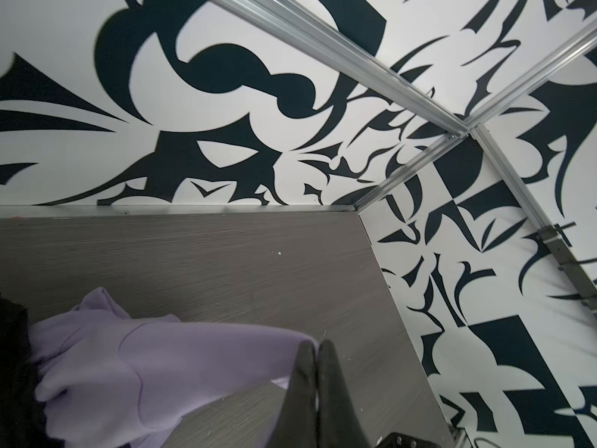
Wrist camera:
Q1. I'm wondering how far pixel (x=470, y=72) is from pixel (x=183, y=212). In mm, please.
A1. 672 mm.

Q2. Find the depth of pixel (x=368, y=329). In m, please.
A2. 0.701 m.

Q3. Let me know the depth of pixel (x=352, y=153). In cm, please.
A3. 63.7 cm.

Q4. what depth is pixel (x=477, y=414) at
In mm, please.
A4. 718 mm.

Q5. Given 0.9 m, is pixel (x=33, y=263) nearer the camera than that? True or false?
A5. True.

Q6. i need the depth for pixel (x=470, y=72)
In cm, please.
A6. 49.5 cm.

